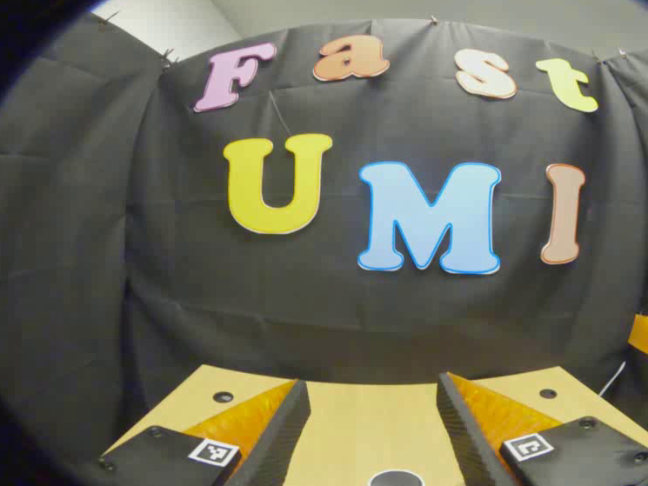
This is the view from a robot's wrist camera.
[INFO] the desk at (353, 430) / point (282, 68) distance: 128.8 cm
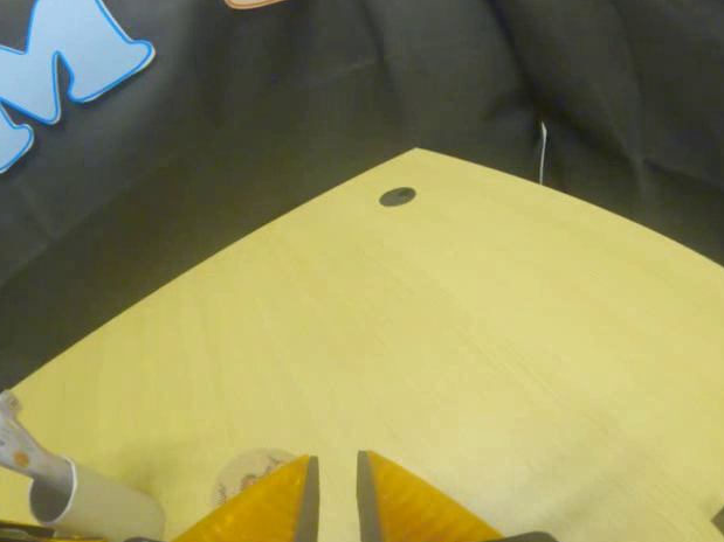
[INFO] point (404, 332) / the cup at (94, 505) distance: 28.1 cm
